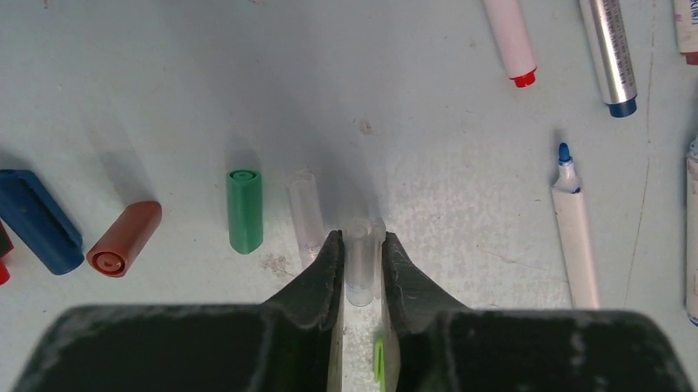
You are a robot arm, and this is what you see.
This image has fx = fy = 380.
camera range to the red cap @ column 114, row 252: 11.5 centimeters
side shift to align with the dark blue cap @ column 31, row 213: left by 11.4 centimeters
the red cap @ column 114, row 252 horizontal offset from tool tip: left by 7.7 centimeters
